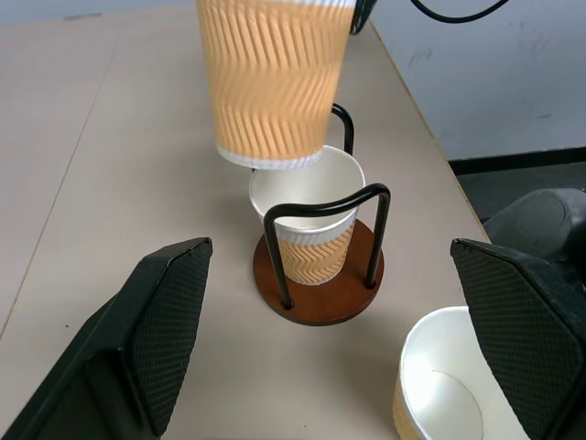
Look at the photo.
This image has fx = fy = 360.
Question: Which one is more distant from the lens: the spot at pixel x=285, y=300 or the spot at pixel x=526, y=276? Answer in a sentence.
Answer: Of the spot at pixel x=285, y=300 and the spot at pixel x=526, y=276, the one farther from the camera is the spot at pixel x=285, y=300.

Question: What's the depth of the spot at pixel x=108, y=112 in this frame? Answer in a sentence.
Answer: The camera sees the spot at pixel x=108, y=112 at a depth of 17.6 inches.

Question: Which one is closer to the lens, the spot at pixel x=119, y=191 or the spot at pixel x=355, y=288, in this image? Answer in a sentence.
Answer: Comparing the spot at pixel x=119, y=191 and the spot at pixel x=355, y=288, the smaller distance from the camera belongs to the spot at pixel x=355, y=288.

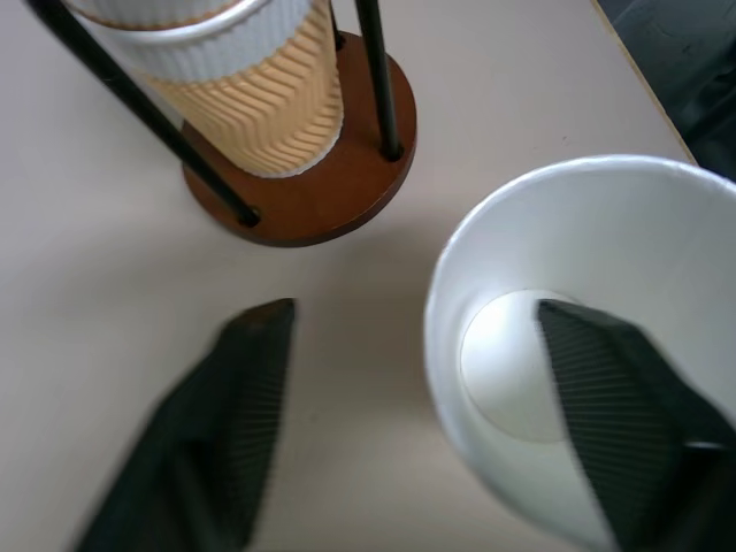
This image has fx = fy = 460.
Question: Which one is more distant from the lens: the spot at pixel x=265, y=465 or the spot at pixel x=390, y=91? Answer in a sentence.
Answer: Of the spot at pixel x=265, y=465 and the spot at pixel x=390, y=91, the one farther from the camera is the spot at pixel x=390, y=91.

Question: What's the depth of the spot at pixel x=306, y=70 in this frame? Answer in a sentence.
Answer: The camera sees the spot at pixel x=306, y=70 at a depth of 5.4 inches.

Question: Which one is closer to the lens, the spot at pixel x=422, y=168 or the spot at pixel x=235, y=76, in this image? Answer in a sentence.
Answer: Comparing the spot at pixel x=422, y=168 and the spot at pixel x=235, y=76, the smaller distance from the camera belongs to the spot at pixel x=235, y=76.

